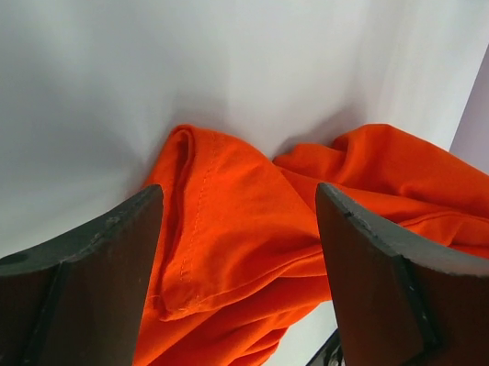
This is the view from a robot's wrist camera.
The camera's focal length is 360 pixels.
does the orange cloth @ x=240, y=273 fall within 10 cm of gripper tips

Yep.

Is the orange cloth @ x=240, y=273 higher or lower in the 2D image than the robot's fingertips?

Lower.

